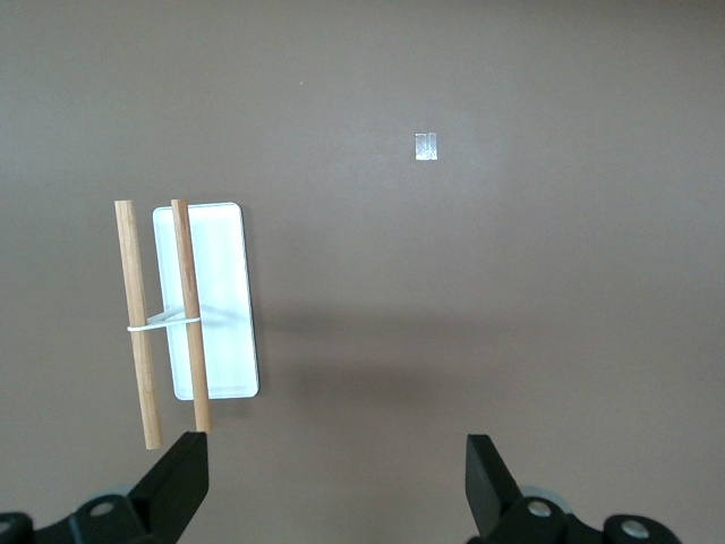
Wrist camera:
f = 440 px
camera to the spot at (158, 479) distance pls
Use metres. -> About 0.118 metres
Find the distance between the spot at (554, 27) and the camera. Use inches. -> About 19.5 inches
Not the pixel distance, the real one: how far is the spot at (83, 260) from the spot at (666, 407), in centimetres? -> About 74.8 centimetres
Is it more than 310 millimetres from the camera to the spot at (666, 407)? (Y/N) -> Y
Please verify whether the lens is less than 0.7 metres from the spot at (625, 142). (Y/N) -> Y
